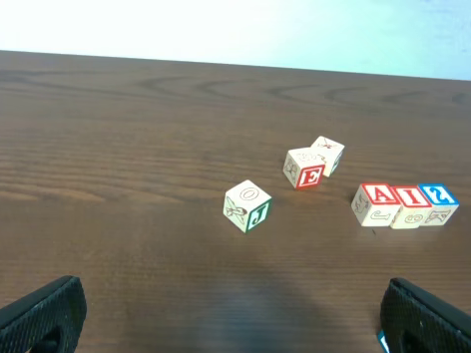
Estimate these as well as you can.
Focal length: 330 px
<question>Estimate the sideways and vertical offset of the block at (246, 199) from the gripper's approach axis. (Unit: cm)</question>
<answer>Move 1.4 centimeters to the right and 6.8 centimeters down.</answer>
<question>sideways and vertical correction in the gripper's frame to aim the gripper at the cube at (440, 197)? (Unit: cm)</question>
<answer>To center the cube at (440, 197) on the tool axis, the gripper moves 20.2 centimeters to the right and 8.0 centimeters down.</answer>
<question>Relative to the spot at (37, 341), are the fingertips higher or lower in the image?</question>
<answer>The fingertips are higher in the image.</answer>
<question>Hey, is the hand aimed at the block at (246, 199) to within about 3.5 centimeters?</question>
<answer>no</answer>
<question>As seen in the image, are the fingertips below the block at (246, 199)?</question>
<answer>Yes.</answer>
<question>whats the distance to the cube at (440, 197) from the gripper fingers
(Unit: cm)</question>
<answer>That's about 29.6 centimeters.</answer>
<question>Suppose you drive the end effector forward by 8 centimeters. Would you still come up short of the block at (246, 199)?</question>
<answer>yes</answer>
